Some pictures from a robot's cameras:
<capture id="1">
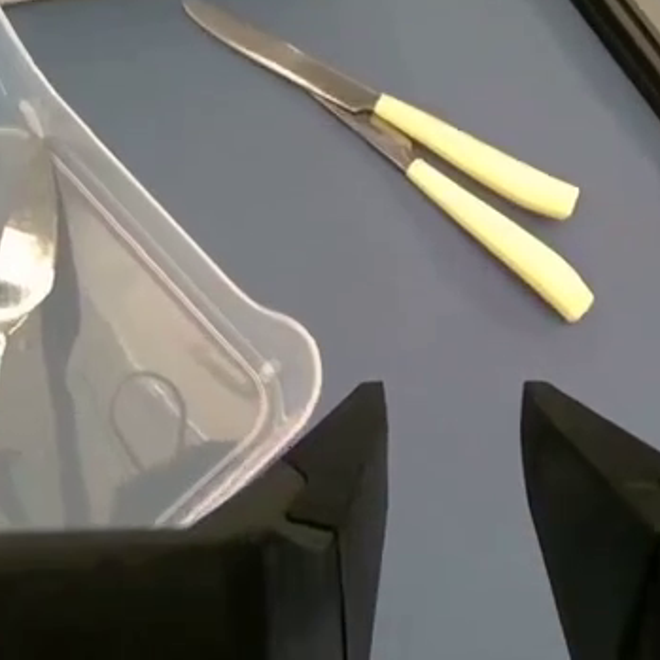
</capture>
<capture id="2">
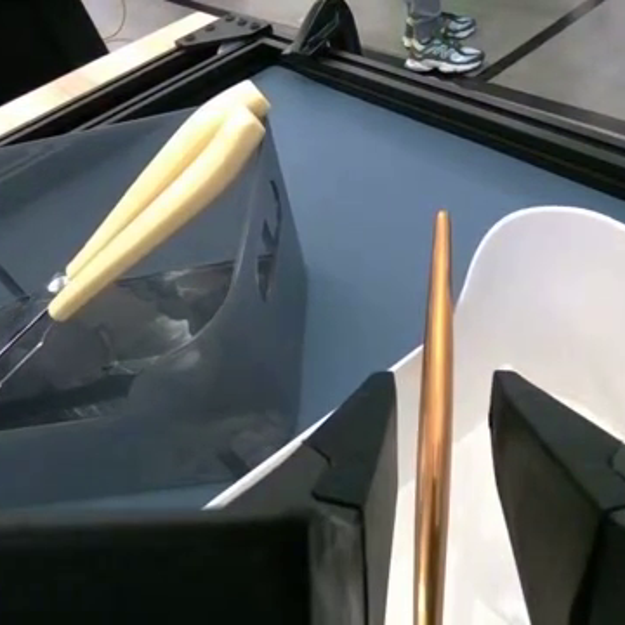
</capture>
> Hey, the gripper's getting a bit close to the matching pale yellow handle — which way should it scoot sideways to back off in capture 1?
left
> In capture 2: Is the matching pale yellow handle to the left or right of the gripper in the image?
left
